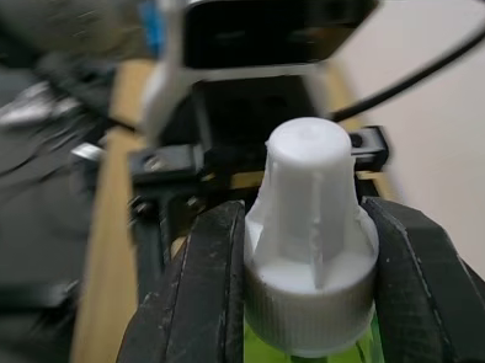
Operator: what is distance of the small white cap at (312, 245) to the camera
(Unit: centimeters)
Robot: 8 cm
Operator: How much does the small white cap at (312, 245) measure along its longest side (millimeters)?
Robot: 44 mm
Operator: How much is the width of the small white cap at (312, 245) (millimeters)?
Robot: 24 mm
